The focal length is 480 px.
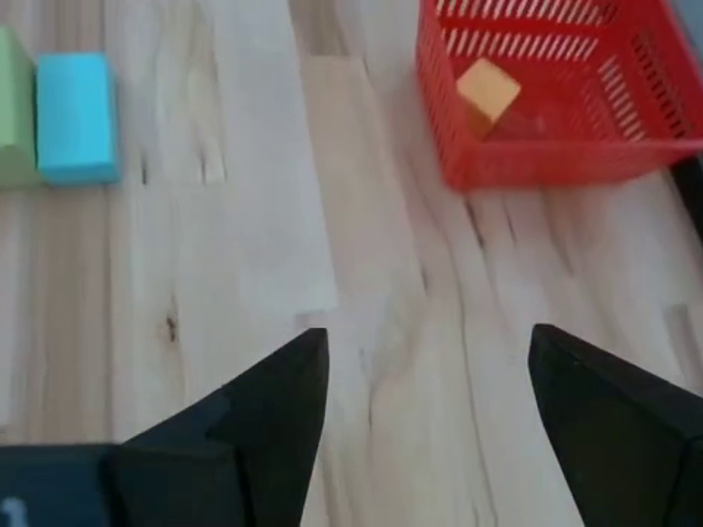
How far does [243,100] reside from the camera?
0.843 ft

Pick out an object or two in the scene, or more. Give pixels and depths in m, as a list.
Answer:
- orange cube (486,90): 0.248 m
- light blue block (72,119): 0.219 m

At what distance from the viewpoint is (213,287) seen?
218 millimetres

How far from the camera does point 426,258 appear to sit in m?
0.241

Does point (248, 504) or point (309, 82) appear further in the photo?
point (309, 82)

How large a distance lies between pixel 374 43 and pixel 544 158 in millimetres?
130

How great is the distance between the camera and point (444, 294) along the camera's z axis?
9.28 inches

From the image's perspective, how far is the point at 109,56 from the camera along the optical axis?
0.252m

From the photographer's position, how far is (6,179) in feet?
0.698

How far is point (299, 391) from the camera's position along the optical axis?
8.4 cm

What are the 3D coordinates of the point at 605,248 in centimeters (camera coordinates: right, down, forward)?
(14.5, -0.9, 26.2)

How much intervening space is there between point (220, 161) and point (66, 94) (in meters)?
0.071

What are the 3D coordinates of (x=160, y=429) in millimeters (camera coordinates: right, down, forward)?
(-25, 22, 65)

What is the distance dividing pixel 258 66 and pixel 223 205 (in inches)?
3.44

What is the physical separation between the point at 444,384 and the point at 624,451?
0.507 feet

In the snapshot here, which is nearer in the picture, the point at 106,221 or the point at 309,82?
the point at 106,221

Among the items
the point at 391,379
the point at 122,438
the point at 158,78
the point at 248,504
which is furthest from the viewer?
the point at 158,78

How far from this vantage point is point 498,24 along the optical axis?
0.271m
